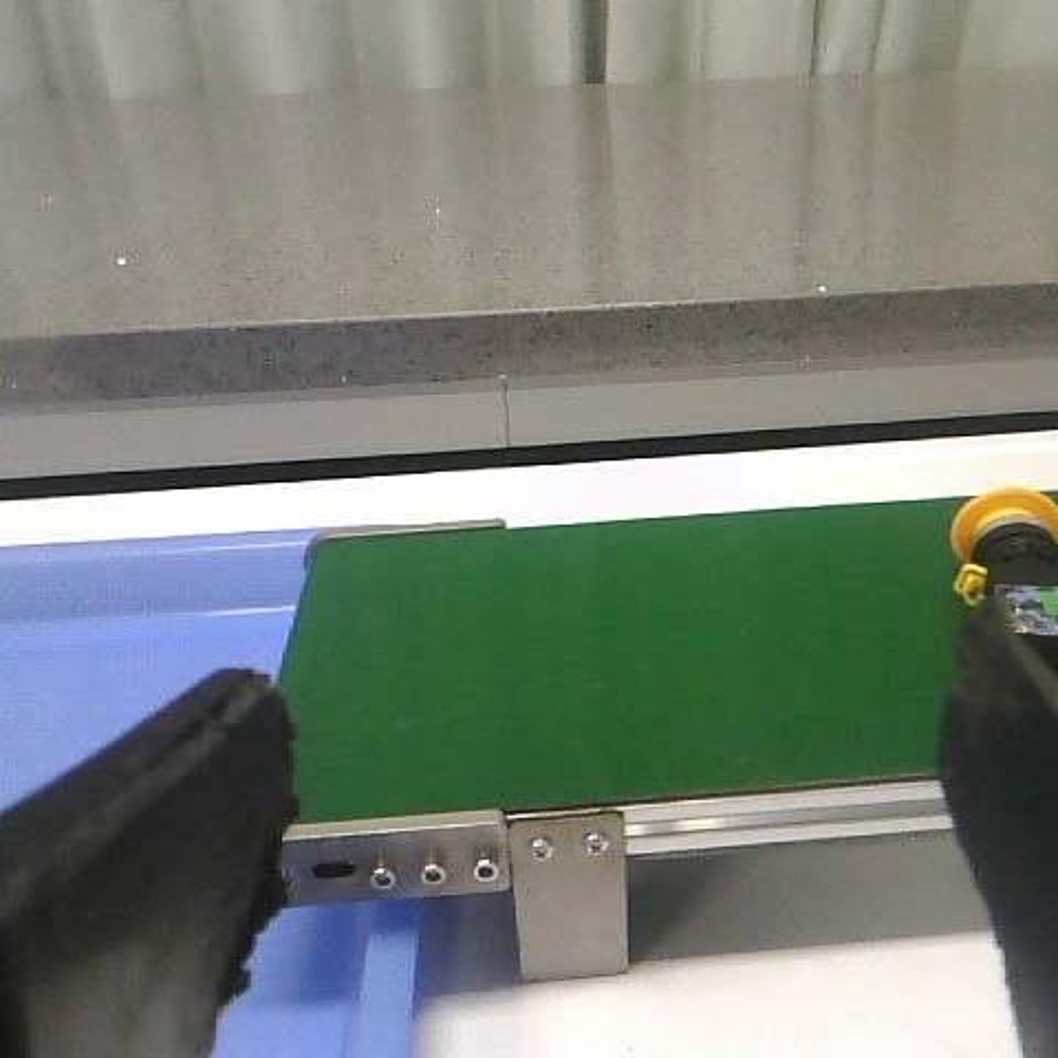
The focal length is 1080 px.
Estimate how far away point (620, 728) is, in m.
0.340
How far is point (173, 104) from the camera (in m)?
1.075
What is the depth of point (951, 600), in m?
0.389
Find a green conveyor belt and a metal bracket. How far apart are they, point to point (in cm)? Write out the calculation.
Green conveyor belt: pixel (609, 662), depth ≈ 36.8 cm
Metal bracket: pixel (565, 854), depth ≈ 31.7 cm
Offset in the image plane ≈ 4.9 cm
Depth offset = 36.8 - 31.7 = 5.1 cm
Distance = √(offset in the image plane² + depth offset²) = √(4.9² + 5.1²) = 7.1 cm
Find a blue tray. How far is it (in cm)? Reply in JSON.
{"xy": [47, 649], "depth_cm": 48.5}
